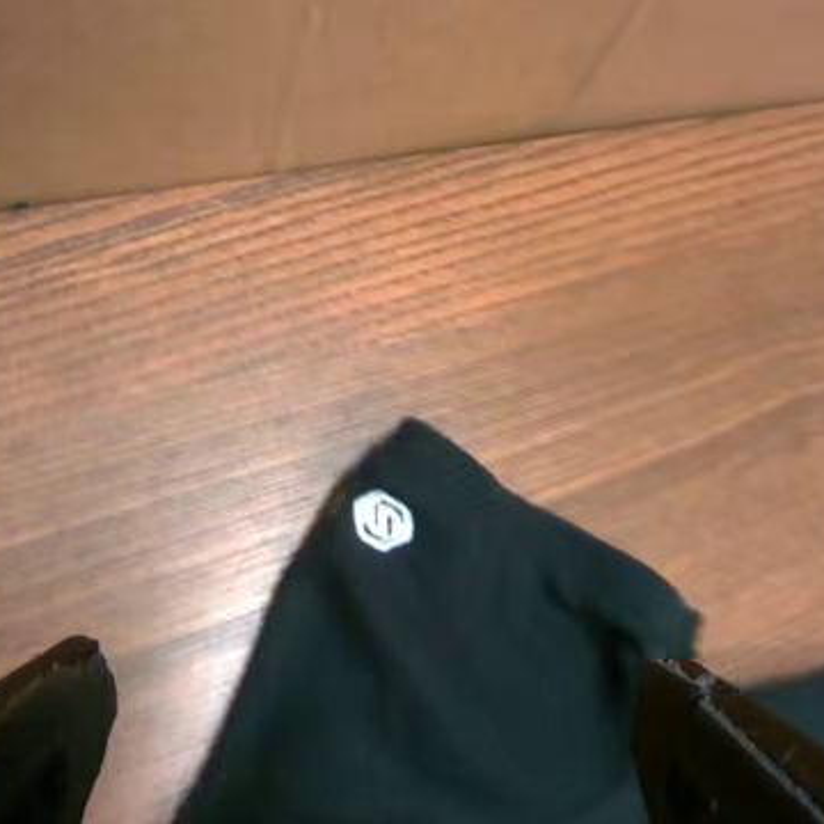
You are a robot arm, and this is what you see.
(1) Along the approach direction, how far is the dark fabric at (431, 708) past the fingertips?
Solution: approx. 4.3 in
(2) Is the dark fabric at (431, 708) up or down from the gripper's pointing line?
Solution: down
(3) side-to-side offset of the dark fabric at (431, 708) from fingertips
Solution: 0.7 in to the right
